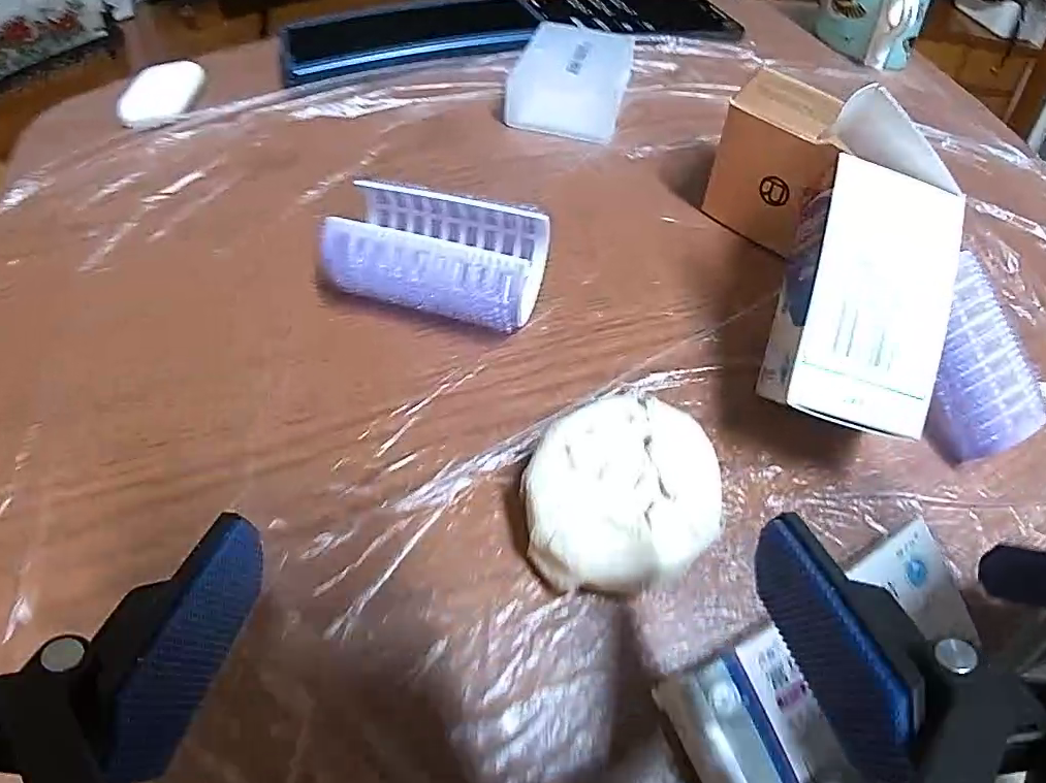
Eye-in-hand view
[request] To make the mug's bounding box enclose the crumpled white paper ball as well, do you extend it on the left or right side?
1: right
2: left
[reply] 2
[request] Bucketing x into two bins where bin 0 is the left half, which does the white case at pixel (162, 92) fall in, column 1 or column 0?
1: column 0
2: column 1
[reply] 1
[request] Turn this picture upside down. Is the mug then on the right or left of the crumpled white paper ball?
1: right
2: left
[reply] 2
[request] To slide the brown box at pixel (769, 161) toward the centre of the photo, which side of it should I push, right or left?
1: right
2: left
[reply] 1
